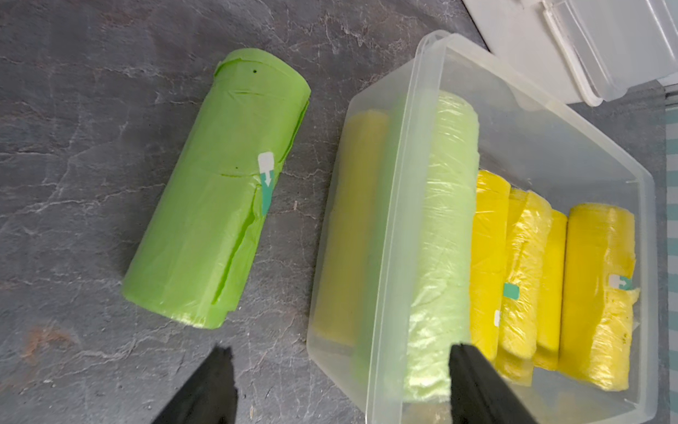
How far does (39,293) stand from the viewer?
169mm

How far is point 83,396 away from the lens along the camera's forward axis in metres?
0.181

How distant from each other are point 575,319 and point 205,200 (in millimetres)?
316

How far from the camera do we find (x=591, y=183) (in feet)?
1.168

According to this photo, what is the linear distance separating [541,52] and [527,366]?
24.7cm

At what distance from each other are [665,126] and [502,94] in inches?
25.23

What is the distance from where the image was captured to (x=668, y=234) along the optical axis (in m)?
0.687

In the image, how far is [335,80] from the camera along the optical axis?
254mm

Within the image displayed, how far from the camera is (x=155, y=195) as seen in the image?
0.194m

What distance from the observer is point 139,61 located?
18.6 centimetres

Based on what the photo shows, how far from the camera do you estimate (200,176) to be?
167mm

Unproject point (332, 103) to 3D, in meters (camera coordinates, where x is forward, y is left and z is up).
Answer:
(0.253, 0.004, 0.073)

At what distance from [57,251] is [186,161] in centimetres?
6.9

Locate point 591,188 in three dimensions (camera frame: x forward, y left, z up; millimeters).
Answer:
(358, -245, 24)

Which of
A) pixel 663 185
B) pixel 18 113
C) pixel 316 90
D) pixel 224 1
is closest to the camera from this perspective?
pixel 18 113

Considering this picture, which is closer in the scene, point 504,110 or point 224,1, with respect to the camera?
point 224,1

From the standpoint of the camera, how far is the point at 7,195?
6.33 inches

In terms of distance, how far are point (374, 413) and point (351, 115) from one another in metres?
0.162

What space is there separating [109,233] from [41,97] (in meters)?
0.066

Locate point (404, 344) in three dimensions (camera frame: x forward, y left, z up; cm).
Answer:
(16.4, -2.8, -5.1)

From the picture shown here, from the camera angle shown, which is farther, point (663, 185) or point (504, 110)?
point (663, 185)

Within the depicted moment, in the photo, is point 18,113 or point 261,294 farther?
point 261,294

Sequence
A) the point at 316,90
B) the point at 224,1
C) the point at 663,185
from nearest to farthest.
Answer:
the point at 224,1, the point at 316,90, the point at 663,185
